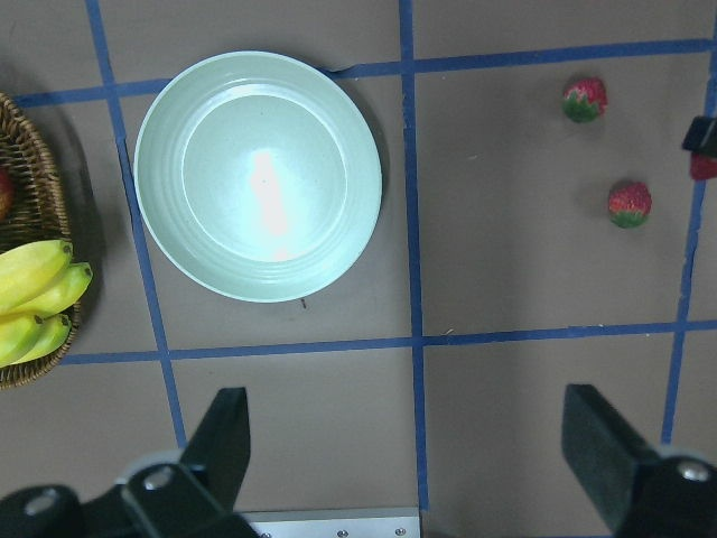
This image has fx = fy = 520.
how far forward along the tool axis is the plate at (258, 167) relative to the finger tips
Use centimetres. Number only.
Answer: 28.7
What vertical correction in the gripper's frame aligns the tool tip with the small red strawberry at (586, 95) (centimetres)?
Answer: up: 11.5
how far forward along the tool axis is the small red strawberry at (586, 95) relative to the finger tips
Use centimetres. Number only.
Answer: 26.0
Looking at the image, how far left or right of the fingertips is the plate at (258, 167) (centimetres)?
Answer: left: 10.8
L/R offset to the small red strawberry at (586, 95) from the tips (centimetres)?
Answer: right: 14.4
